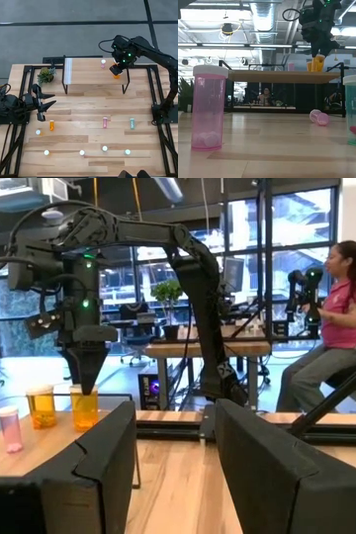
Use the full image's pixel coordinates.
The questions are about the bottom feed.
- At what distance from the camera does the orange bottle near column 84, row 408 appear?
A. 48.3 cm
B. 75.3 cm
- A. 48.3 cm
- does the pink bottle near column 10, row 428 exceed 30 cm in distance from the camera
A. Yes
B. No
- A. Yes
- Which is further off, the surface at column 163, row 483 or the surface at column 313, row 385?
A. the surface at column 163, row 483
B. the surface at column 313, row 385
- B. the surface at column 313, row 385
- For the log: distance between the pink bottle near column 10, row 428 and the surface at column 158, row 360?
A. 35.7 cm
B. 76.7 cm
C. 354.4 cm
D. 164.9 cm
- D. 164.9 cm
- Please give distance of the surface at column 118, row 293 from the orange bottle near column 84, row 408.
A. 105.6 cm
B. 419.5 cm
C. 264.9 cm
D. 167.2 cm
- B. 419.5 cm
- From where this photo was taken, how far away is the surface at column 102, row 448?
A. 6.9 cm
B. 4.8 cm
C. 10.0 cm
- A. 6.9 cm
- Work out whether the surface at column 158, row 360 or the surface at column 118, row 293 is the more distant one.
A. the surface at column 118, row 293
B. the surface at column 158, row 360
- A. the surface at column 118, row 293
